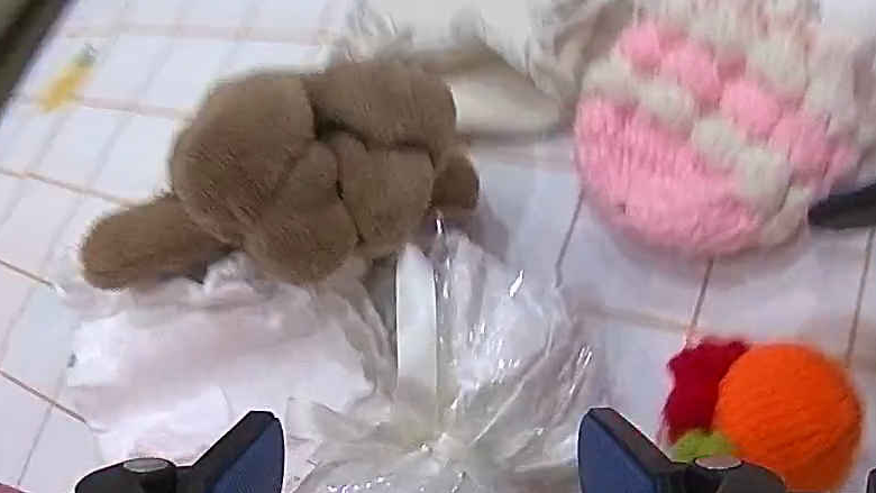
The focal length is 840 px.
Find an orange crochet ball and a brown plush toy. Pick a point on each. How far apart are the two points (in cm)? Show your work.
Orange crochet ball: at (791, 409), depth ≈ 18.5 cm
Brown plush toy: at (303, 171), depth ≈ 20.9 cm
Difference across the image ≈ 13.2 cm
Depth difference = 20.9 − 18.5 = 2.4 cm
Distance = √(difference across the image² + depth difference²) = √(13.2² + 2.4²) = 13.4 cm
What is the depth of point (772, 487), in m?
0.093
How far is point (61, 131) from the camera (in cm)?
41.9
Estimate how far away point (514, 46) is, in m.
0.282
